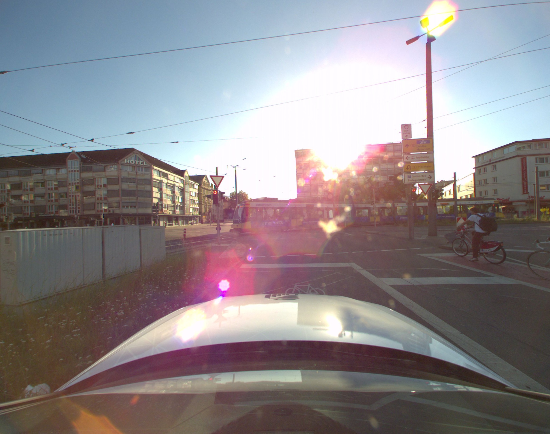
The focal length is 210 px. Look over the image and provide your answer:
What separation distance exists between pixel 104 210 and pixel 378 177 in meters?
68.5

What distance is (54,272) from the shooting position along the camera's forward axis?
3.35 meters

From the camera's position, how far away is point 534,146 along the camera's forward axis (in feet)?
140

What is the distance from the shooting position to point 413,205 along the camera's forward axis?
2873 centimetres

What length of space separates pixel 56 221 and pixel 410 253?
2912 inches

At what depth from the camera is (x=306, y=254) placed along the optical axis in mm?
8173

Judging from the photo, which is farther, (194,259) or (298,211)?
(298,211)

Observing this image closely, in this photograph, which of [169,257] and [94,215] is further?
[94,215]

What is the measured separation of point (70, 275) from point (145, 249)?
1.64 m

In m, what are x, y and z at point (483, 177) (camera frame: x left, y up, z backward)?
(-50.88, 9.37, -51.17)

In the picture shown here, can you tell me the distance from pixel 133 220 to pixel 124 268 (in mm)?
65095

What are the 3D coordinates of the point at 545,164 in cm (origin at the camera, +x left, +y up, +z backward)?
(-5488, 1038, -4239)

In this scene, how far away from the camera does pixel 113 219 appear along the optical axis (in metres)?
49.4

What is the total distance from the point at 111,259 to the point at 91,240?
21.5 inches

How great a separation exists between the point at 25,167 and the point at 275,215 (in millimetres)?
73360

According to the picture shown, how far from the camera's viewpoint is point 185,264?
5409 mm

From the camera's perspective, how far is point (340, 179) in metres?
54.1

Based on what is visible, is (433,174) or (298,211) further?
(298,211)

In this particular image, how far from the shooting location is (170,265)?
16.5 feet

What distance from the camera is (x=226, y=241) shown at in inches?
524

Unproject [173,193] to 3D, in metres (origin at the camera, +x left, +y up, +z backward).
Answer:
(33.09, 6.99, -64.79)

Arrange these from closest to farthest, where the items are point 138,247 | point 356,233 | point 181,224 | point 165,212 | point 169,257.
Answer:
point 138,247, point 169,257, point 356,233, point 165,212, point 181,224

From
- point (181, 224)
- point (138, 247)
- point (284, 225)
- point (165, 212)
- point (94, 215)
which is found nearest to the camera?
point (138, 247)
